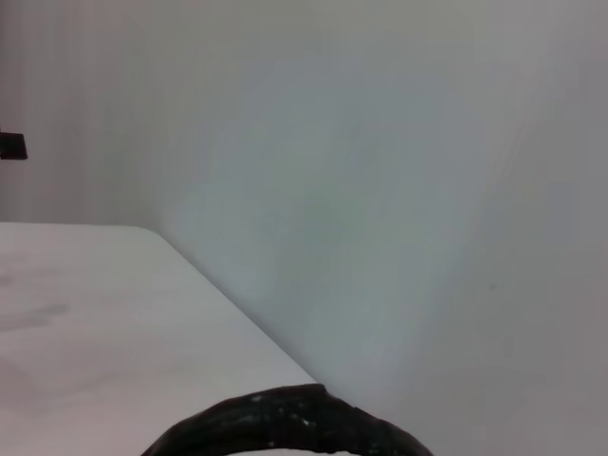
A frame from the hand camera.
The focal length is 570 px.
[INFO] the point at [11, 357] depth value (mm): 435
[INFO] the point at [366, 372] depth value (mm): 492
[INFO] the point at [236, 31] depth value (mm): 614
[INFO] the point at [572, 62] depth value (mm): 359
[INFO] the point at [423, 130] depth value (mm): 441
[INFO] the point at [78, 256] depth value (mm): 622
